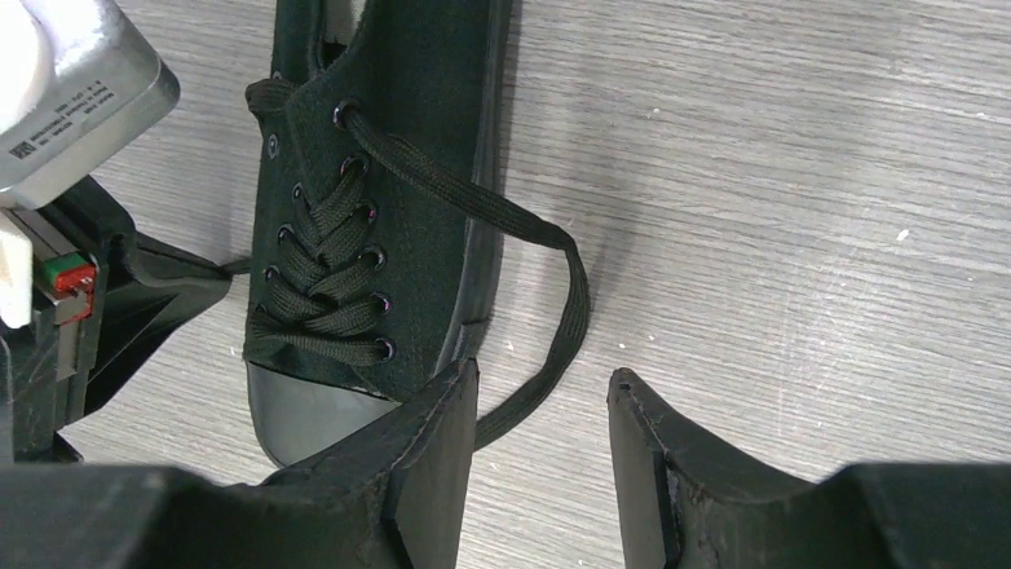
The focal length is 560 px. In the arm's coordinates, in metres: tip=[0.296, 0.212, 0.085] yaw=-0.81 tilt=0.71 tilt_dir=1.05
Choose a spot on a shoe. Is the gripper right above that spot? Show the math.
Shoe: pixel (382, 214)
Spot straight below the gripper: (586, 320)
Error right in the image: about -0.060 m
Error up in the image: about 0.042 m
Image right, in the arm's axes = (cos(yaw), sin(yaw)) = (cos(-0.81), sin(-0.81)) = (0.689, -0.724)
Image up, in the arm's axes = (-sin(yaw), cos(yaw)) = (0.724, 0.689)
Move = error right * image right + error up * image up = -0.060 * (0.689, -0.724) + 0.042 * (0.724, 0.689) = (-0.011, 0.072) m
New position = tip + move = (0.296, 0.212) + (-0.011, 0.072) = (0.285, 0.284) m
Distance to move = sqrt((-0.011)^2 + 0.072^2) = 0.073 m
Lined up (within 0.02 m)? 0.073 >= 0.02, so no
